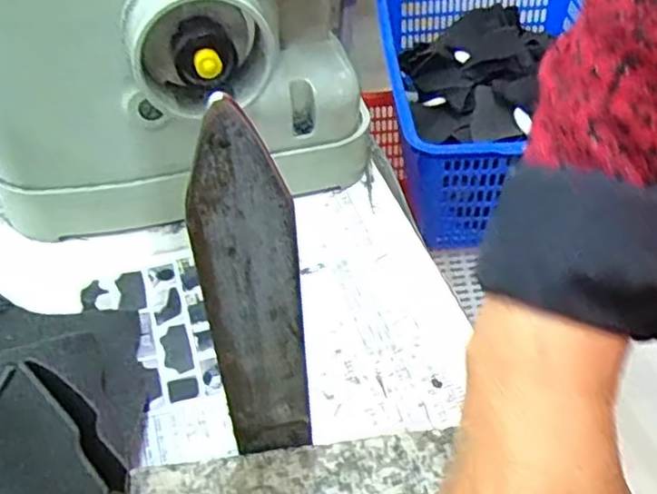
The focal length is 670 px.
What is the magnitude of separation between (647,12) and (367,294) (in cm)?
27.9

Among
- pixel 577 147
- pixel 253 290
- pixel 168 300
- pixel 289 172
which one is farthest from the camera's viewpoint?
pixel 289 172

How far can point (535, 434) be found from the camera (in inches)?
9.01

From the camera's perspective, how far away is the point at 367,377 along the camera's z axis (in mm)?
430

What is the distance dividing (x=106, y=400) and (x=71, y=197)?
0.174 meters

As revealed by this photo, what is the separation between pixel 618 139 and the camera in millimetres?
238

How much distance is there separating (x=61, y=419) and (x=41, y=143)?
0.811 feet

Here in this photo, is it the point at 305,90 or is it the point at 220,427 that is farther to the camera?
the point at 305,90

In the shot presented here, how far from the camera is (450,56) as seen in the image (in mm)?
1131

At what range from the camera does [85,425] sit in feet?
0.920

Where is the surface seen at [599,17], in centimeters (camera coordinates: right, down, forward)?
(10.3, -8.7, 25.3)

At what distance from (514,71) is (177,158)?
2.613ft

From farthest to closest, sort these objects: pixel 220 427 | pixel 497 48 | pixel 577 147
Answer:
pixel 497 48 > pixel 220 427 > pixel 577 147

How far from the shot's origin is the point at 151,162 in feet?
1.571

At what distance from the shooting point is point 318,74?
510 mm

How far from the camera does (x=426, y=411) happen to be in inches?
16.24

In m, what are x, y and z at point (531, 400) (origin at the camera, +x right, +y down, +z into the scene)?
(0.071, 0.053, 0.232)

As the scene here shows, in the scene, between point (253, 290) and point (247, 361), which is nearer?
point (253, 290)

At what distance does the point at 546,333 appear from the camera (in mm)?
234

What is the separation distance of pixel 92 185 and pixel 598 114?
1.178 ft

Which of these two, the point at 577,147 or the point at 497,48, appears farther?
the point at 497,48

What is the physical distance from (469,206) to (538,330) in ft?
2.618

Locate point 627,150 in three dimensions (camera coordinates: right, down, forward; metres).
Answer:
(0.106, -0.034, 0.237)
